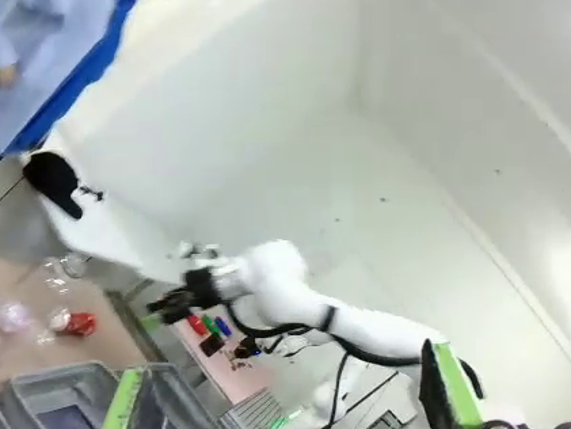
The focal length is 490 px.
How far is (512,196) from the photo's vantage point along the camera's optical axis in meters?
2.836

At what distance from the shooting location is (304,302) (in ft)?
3.081

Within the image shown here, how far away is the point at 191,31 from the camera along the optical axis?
2337mm

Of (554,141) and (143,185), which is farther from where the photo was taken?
(143,185)

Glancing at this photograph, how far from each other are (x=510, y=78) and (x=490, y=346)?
87.82 inches

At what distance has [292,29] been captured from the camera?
2.710 m

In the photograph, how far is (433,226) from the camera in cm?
369.4

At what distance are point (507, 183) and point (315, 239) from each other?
1.599 metres

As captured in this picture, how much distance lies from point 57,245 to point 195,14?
1393mm

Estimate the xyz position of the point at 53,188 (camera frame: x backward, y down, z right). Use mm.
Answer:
(-1445, -90, -737)

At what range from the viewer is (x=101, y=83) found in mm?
2258

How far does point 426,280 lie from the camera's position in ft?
11.985

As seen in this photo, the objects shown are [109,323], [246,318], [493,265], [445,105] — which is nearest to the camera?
[246,318]

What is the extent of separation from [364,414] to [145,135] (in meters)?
2.299

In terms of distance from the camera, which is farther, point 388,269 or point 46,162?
point 388,269

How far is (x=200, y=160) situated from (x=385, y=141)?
1502mm

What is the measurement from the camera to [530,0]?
5.327 ft

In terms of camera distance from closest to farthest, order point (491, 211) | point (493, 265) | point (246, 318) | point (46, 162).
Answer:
point (246, 318) < point (46, 162) < point (491, 211) < point (493, 265)

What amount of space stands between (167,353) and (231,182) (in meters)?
1.453

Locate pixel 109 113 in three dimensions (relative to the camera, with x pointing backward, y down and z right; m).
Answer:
(-2.411, -0.534, -0.913)

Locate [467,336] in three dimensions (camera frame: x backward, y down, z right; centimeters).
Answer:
(-353.1, 92.1, 140.7)

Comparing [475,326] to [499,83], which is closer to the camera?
[499,83]

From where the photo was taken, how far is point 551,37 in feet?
5.446
